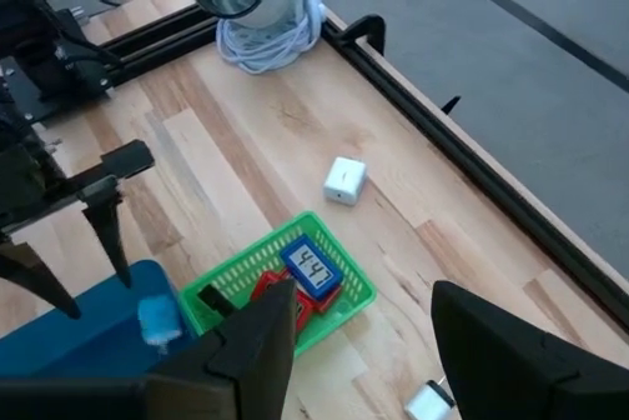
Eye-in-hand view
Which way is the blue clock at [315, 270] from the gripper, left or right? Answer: Left, judging by the image.
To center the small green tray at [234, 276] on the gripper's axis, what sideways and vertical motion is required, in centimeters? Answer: Shift 10.5 centimeters to the left and 13.2 centimeters down.
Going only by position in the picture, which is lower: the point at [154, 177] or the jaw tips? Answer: In the picture, the jaw tips appear lower than the point at [154, 177].
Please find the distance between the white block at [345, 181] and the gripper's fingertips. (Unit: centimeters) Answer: Estimated at 35.9 centimeters.
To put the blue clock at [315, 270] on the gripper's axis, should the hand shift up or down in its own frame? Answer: In the gripper frame, the vertical direction toward the blue clock at [315, 270] is down.
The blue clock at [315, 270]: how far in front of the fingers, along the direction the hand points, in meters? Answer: Roughly 0.272 meters ahead of the tips.
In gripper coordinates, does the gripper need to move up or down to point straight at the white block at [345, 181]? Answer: For pointing at the white block at [345, 181], the required vertical shift in the gripper frame is down.
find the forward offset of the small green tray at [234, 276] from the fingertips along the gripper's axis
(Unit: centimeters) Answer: Around 26.6 centimeters to go.
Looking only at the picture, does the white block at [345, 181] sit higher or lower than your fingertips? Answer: In the picture, the white block at [345, 181] appears higher than the fingertips.
